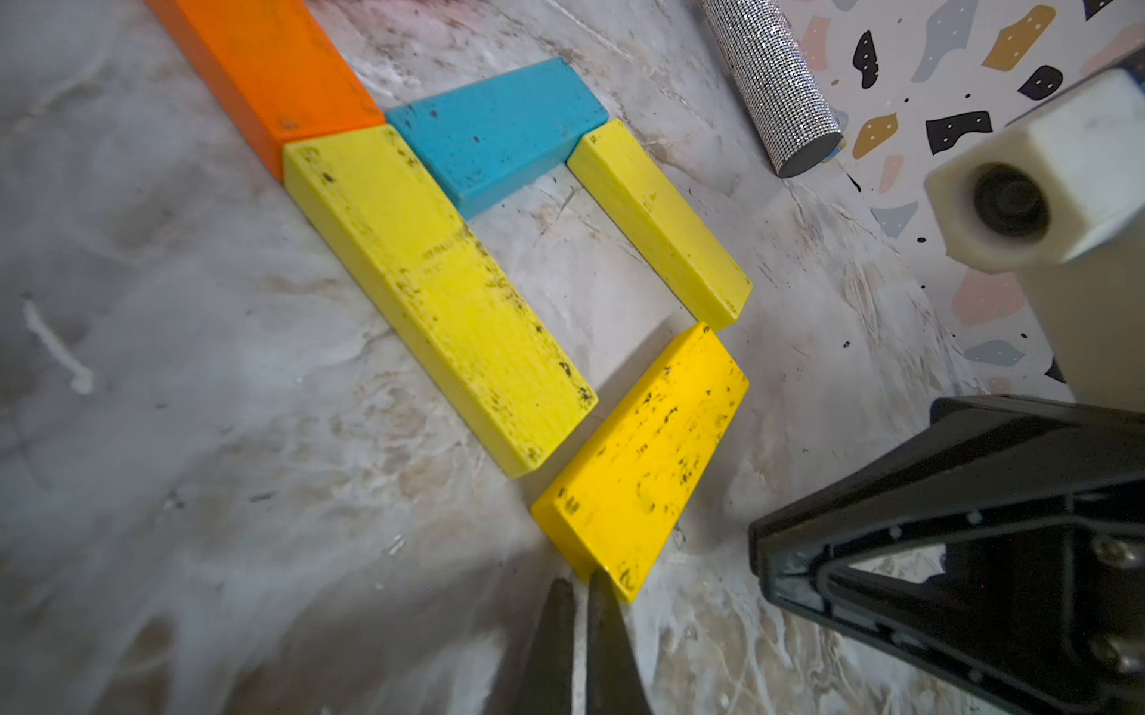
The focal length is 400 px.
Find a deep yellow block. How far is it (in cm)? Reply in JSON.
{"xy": [644, 465], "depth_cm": 10.9}
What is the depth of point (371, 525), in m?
0.085
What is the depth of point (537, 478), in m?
0.108
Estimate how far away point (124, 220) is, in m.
0.081
